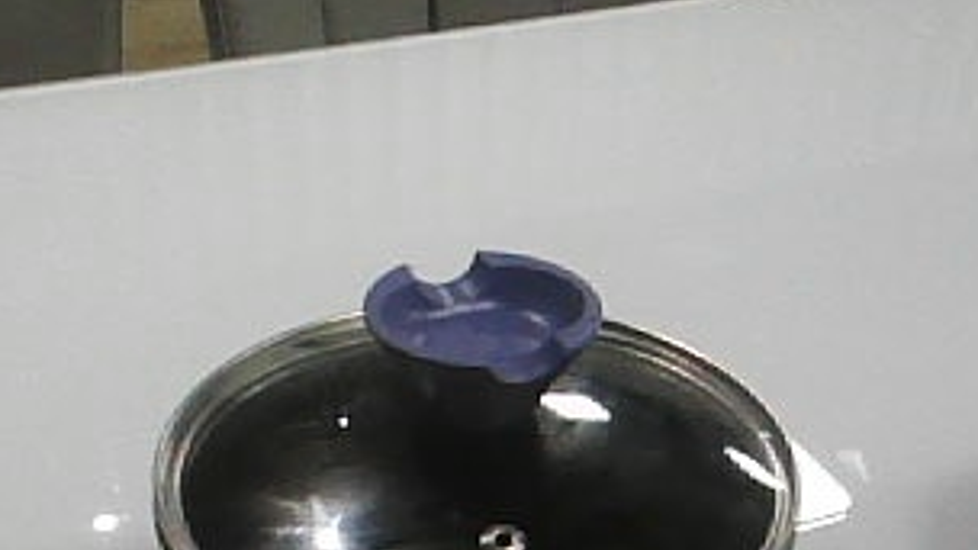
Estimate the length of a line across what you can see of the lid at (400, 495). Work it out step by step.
Actual size ≈ 16.7 cm
Opposite edges: (156, 495), (796, 495)
Size in the image = 796 - 156 = 640 px
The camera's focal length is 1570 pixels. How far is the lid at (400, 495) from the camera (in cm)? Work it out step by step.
Distance from the camera = focal length × actual size / size in the image = 1570 × 16.7 / 640 = 41.0 cm
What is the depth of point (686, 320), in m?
0.67
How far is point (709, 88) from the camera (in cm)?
89.8
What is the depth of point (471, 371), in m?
0.38
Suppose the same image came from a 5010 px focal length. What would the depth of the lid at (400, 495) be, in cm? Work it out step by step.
Distance from the camera = focal length × actual size / size in the image = 5010 × 16.7 / 640 = 130.7 cm
